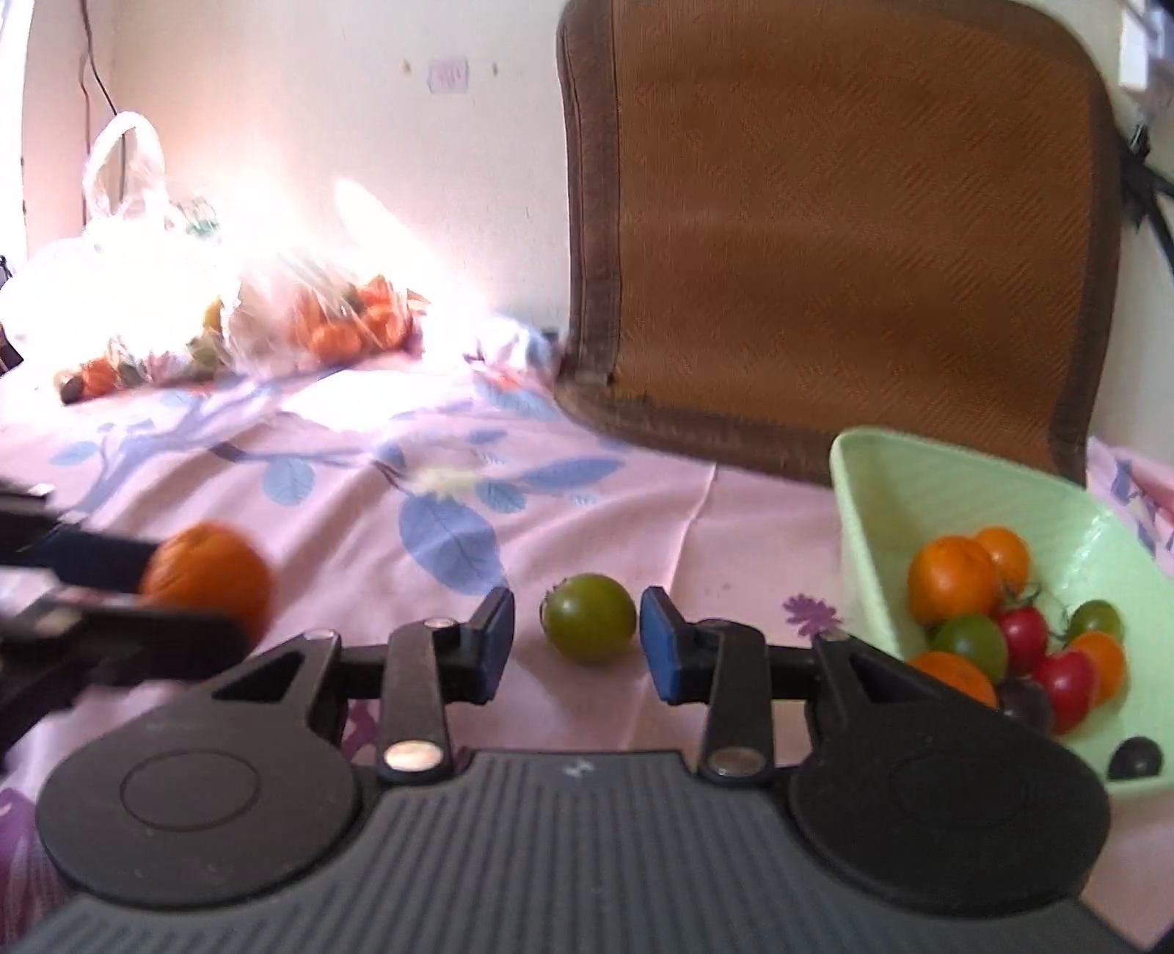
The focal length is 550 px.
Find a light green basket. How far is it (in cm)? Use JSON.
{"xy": [946, 476], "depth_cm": 20.4}
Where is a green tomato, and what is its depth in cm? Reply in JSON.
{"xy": [588, 616], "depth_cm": 15.5}
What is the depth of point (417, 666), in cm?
7.7
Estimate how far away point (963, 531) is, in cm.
20.6
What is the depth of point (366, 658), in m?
0.084
